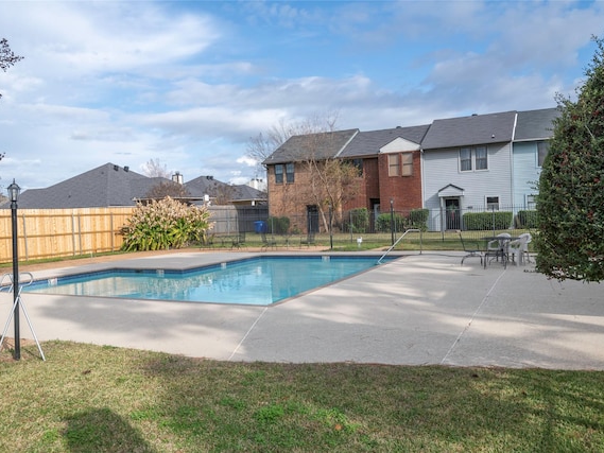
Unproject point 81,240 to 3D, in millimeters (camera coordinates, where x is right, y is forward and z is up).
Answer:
(-9798, 21990, -612)

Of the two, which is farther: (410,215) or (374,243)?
(410,215)

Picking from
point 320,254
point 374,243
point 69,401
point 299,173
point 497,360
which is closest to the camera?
point 69,401

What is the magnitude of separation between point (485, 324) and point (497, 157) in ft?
78.3

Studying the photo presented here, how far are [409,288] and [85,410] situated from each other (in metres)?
7.05

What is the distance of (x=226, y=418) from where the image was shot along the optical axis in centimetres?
373

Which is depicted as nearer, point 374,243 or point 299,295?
point 299,295

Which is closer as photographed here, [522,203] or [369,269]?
[369,269]

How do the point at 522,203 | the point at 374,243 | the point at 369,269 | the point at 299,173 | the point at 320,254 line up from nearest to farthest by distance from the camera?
the point at 369,269 < the point at 320,254 < the point at 374,243 < the point at 522,203 < the point at 299,173

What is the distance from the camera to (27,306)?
30.4 ft

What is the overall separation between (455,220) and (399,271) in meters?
17.6

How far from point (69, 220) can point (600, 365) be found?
21.1 m

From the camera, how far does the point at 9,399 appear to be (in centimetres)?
436

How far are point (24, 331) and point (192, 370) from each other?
3843mm

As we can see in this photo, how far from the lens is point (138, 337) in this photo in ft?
21.9

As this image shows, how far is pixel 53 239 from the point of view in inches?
815

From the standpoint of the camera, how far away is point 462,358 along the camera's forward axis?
5.17 m

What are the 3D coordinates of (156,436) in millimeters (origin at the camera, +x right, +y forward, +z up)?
(-1024, 3491, -1481)

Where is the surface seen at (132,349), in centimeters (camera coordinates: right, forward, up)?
(-205, 598, -149)

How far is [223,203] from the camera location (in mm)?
43493

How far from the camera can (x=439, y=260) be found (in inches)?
578

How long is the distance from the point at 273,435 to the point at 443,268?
32.8 ft

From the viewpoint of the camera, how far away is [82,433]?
3.62 meters
